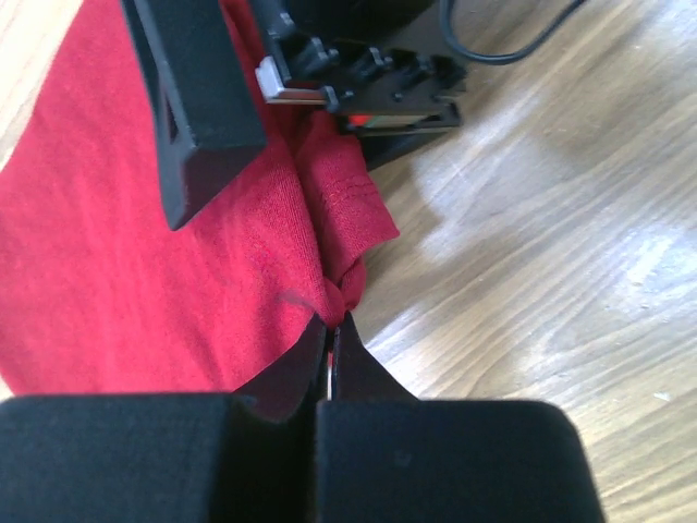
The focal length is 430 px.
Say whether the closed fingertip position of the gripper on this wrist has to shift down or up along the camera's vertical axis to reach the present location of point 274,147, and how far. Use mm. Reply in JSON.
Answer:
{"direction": "up", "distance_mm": 61}

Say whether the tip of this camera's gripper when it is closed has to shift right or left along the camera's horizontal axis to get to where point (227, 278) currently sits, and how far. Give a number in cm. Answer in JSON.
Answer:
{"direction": "left", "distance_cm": 5.1}

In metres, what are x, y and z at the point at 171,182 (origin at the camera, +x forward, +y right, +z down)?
(0.146, -0.062, -0.029)

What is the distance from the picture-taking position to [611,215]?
170mm

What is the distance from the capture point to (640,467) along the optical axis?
0.590 feet

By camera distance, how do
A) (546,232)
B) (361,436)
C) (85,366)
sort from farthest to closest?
1. (85,366)
2. (546,232)
3. (361,436)

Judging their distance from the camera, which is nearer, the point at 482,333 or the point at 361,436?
the point at 361,436

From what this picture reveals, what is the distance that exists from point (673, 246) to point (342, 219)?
13.1 centimetres

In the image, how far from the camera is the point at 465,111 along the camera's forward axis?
0.182 meters

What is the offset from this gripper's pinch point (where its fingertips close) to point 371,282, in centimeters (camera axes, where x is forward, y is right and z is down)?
(5.6, 1.6, -1.1)

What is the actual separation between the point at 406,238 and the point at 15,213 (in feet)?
0.728

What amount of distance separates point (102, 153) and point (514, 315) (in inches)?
8.48

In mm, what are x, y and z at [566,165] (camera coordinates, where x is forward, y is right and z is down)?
(173, 88, -41)

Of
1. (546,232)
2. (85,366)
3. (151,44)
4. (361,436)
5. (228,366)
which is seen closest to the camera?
(361,436)

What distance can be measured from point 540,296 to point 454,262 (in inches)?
1.55

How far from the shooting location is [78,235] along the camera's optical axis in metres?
0.229

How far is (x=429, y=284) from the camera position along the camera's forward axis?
0.197 metres

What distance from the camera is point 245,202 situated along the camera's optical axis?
162mm

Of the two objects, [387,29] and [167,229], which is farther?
[167,229]

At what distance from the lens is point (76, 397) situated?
0.111ft

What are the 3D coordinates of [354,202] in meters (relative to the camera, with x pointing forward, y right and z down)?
(0.151, 0.001, -0.023)

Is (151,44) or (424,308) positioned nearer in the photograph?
(151,44)

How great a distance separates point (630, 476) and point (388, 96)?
0.614 feet

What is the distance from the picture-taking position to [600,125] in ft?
0.548

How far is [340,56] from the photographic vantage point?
10.8 cm

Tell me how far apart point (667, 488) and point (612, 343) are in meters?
0.066

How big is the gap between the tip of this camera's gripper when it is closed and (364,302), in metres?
0.060
